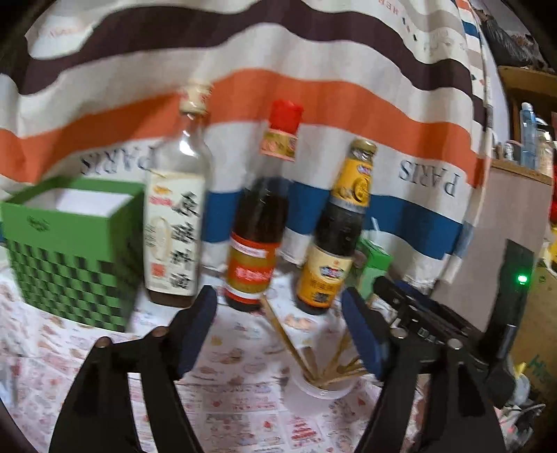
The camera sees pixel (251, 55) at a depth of 17 cm.
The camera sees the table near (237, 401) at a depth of 25 cm.
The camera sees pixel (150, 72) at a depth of 16 cm.
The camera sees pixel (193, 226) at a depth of 20 cm.
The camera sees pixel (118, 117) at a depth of 18 cm.
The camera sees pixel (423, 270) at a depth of 27 cm.
